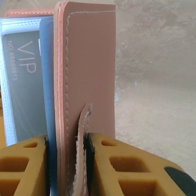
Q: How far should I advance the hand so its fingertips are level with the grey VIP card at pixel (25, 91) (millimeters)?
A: 21 millimeters
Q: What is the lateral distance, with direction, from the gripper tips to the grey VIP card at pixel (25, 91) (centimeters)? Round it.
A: Left 2 centimeters
